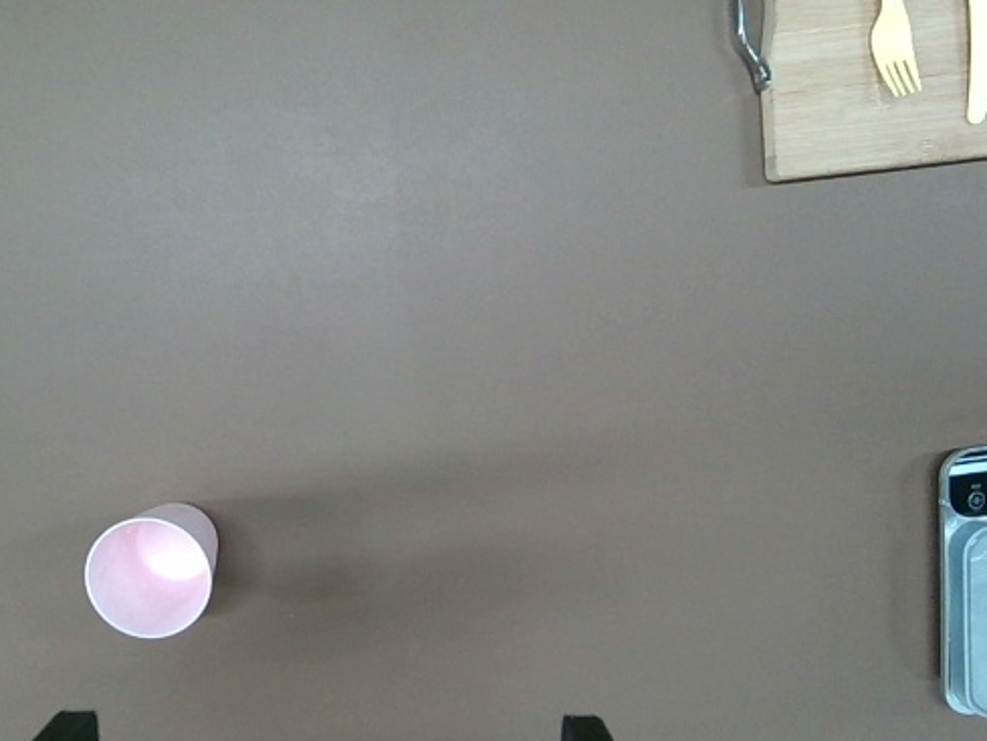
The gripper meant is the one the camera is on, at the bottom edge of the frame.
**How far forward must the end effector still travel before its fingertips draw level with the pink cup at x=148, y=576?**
Something like 367mm.

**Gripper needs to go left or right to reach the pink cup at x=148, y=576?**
Left, as far as I can tell.

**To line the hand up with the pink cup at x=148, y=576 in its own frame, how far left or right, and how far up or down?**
It's 152mm left and 66mm down.

